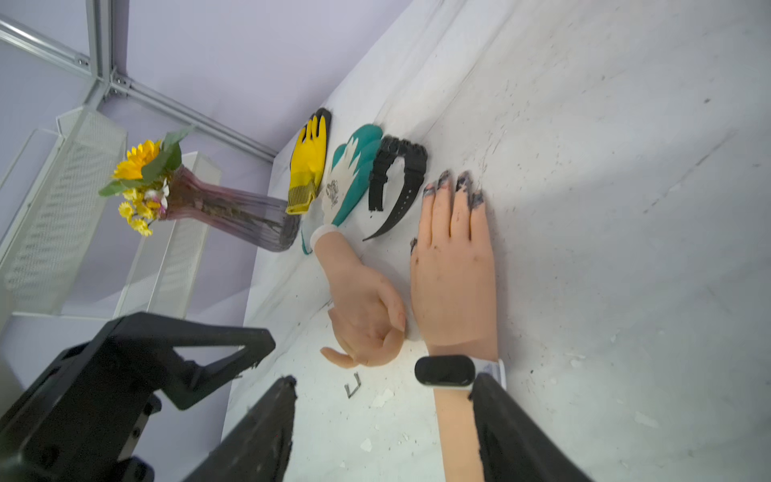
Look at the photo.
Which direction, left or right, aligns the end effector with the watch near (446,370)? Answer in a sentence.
For the watch near (446,370), it's right.
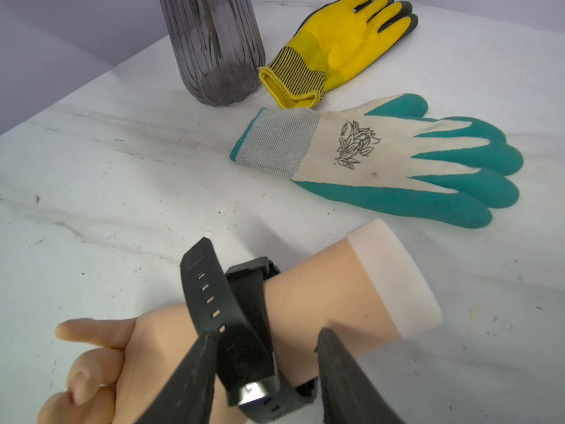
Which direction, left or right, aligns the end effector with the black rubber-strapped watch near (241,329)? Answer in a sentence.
For the black rubber-strapped watch near (241,329), it's left.
